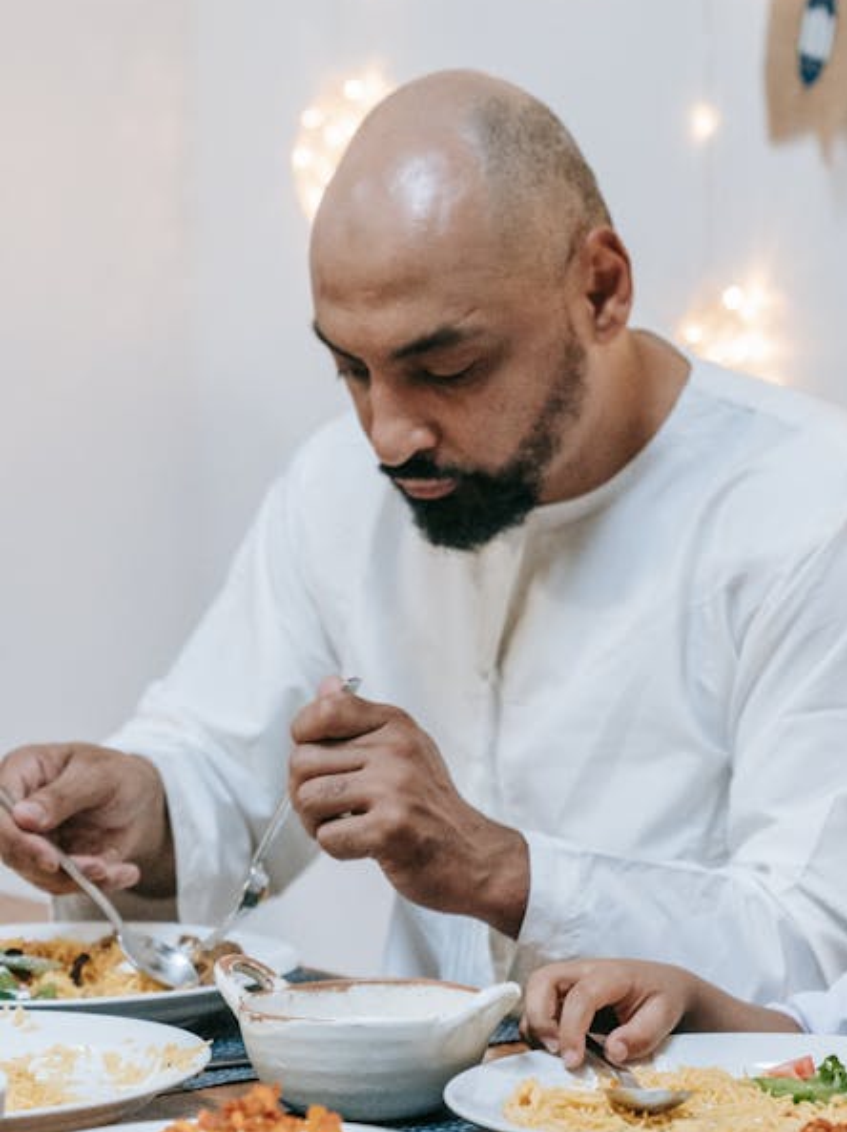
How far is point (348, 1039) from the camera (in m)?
1.540
